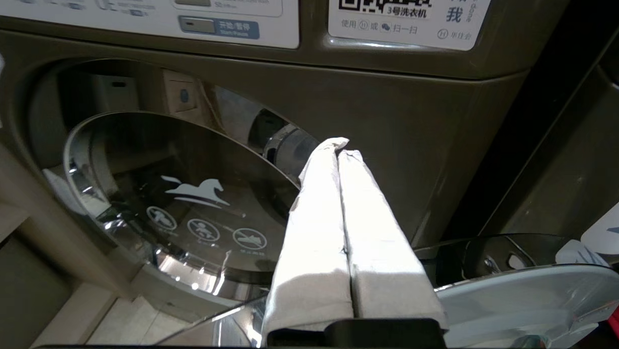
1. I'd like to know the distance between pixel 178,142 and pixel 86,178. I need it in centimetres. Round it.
about 20 cm
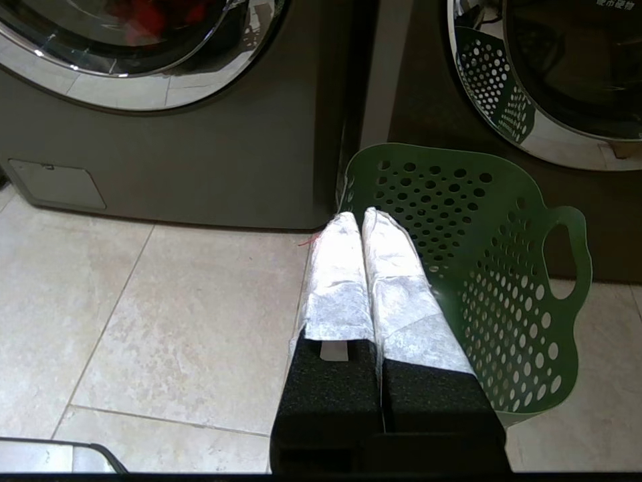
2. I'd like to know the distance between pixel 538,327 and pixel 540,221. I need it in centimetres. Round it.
about 14 cm
